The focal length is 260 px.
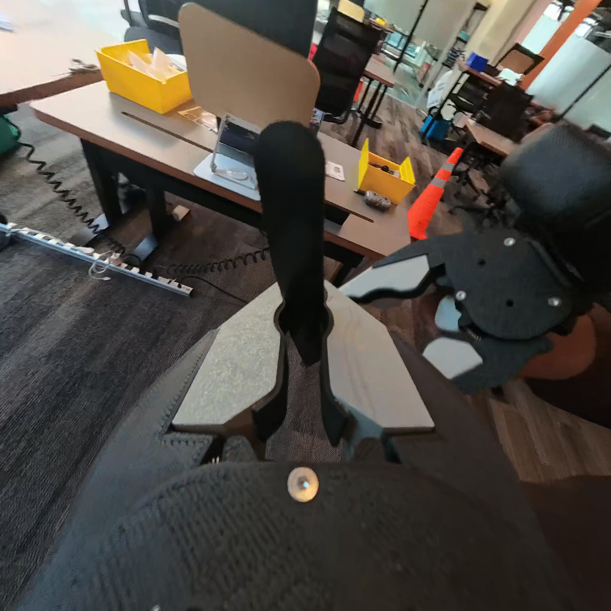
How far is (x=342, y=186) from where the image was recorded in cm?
102.5

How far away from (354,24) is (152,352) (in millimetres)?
2544

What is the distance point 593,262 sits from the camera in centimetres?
10.6

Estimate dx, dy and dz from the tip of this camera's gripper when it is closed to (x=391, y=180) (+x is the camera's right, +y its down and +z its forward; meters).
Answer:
(0.335, -0.472, 0.849)

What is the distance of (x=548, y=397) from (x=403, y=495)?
30.9cm

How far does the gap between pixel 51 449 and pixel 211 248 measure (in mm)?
1126

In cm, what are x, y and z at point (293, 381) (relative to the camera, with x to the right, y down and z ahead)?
(-5.9, 37.4, 125.8)

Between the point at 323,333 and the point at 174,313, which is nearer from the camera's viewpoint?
the point at 323,333

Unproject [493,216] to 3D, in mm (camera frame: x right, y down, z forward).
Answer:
(2333, -1102, 3177)

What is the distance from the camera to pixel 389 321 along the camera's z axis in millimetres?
1704

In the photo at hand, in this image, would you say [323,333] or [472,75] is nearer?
[323,333]

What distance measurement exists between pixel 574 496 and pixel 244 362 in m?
0.412

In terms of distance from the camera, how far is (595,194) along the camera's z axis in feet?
0.261

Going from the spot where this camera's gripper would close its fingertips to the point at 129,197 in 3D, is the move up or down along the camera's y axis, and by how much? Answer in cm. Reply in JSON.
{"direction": "up", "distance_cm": 63.6}

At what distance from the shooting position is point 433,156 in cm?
405.6

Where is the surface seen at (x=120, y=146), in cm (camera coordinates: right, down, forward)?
(-53.5, -45.9, 74.0)

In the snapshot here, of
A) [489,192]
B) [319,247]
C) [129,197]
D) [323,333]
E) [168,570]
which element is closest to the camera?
[168,570]

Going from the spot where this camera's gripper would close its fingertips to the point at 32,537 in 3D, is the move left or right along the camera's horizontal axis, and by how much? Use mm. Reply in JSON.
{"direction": "left", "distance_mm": 783}

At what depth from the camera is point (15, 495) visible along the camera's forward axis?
769 mm

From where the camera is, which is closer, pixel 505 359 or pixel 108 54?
pixel 505 359

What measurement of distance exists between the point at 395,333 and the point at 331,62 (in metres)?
2.729

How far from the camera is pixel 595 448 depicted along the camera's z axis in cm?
164.2

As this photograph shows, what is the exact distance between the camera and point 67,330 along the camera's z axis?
3.474ft

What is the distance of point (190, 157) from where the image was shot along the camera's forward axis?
0.811 m

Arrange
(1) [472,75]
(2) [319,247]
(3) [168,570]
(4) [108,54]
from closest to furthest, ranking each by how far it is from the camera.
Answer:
(3) [168,570], (2) [319,247], (4) [108,54], (1) [472,75]

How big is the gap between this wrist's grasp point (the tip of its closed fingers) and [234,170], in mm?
841

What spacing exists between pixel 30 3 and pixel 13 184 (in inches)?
31.08
